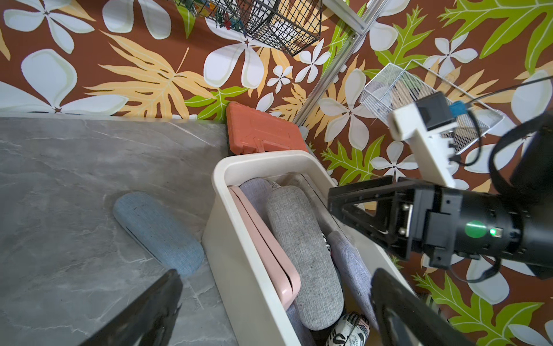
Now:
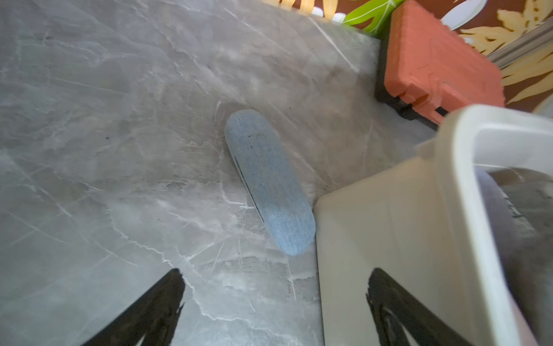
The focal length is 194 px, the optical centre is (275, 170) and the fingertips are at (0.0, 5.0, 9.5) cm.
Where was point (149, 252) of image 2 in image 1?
[56, 330]
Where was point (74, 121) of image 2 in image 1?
out of view
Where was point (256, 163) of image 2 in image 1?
[144, 224]
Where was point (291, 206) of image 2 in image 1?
[179, 242]
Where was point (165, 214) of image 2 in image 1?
[68, 293]
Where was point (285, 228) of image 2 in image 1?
[177, 257]
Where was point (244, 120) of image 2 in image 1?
[128, 200]
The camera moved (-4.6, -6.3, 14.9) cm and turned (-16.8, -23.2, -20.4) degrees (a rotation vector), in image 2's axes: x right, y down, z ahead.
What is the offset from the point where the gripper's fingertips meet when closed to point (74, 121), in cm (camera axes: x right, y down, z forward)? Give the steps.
Same point in image 1: out of view, so can't triangulate
Depth by eye: about 18.9 cm
Right of the camera: about -19.6 cm
Down from the camera: about -4.5 cm
From the fingertips = (right, down, depth) - fingertips = (-19.6, -4.5, 18.9) - (0.0, 5.0, 9.5) = (-19.6, -9.5, 9.4) cm
Would closing now pinch that exact spot? no
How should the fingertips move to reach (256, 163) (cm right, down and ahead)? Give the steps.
Same point in image 1: (144, 224)
Lens distortion: small, but non-square pixels can throw off triangulation
Depth by eye: about 20.6 cm
Right of the camera = (x - centre x) * depth / focal length = (256 - 275) * 20.6 / 194 = -2.0 cm
Down from the camera = (y - centre y) * depth / focal length = (163 - 170) * 20.6 / 194 = -0.7 cm
From the fingertips = (right, down, depth) - fingertips = (-2.0, -0.7, 20.6) - (0.0, 5.0, 9.5) = (-2.0, -5.7, 11.1) cm
Would closing now pinch that exact spot? no
